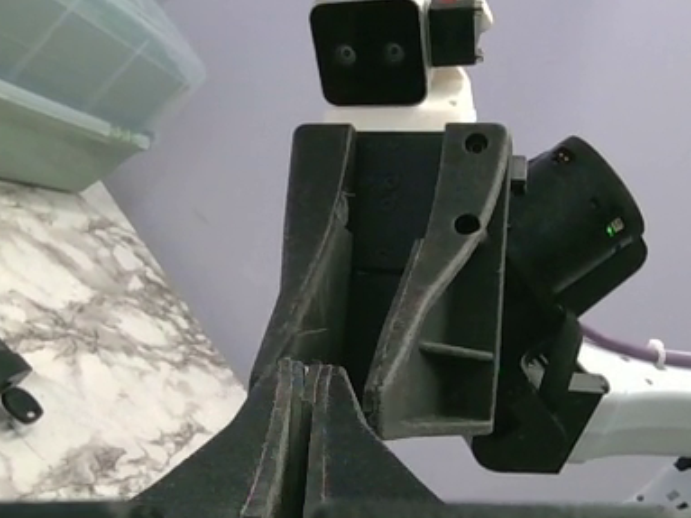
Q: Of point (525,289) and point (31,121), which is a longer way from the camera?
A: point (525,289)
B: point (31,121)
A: B
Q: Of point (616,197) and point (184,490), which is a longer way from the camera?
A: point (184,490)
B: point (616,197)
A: B
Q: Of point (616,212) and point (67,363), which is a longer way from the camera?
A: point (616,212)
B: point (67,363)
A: B
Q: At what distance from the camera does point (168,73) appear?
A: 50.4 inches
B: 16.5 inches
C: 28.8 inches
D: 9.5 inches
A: C
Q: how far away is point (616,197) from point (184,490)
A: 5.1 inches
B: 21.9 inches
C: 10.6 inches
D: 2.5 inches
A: C
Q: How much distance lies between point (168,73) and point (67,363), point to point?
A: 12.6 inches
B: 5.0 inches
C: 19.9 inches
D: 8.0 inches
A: A
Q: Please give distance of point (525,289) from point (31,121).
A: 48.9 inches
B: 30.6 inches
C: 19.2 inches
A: C
